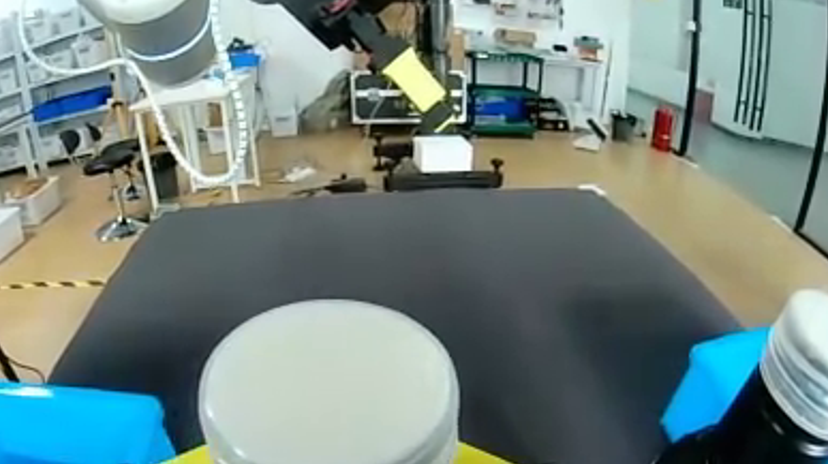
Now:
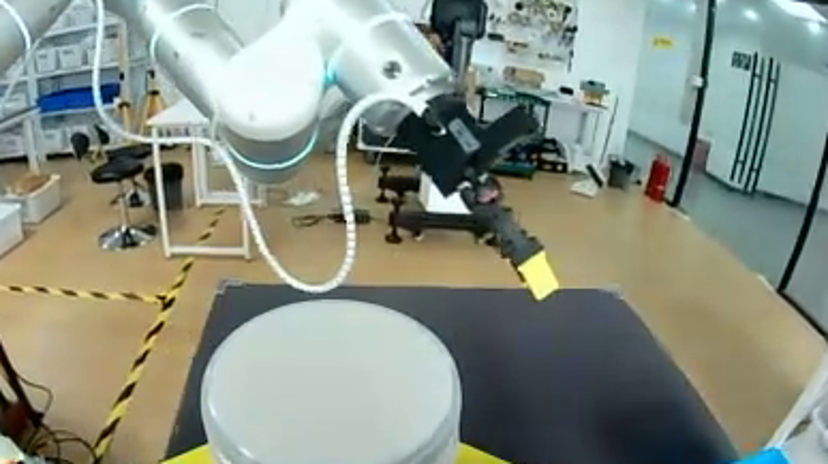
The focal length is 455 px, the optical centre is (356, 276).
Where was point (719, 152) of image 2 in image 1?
[721, 97]
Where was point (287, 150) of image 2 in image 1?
[172, 37]
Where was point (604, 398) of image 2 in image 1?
[578, 283]
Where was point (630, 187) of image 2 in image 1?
[634, 139]
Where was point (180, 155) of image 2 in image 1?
[172, 143]
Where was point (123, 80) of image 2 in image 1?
[114, 80]
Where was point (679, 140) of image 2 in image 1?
[679, 89]
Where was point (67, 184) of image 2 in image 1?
[66, 187]
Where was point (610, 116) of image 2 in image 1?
[606, 69]
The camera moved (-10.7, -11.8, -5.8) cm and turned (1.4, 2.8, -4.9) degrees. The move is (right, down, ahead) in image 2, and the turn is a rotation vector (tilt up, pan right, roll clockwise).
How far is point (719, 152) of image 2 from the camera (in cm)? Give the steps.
Match in image 1: (721, 97)
Lens distortion: too large to triangulate
Depth by eye: about 290.0 cm
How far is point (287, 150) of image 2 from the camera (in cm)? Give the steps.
Match in image 1: (172, 37)
Lens distortion: too large to triangulate
Depth by eye: about 41.7 cm
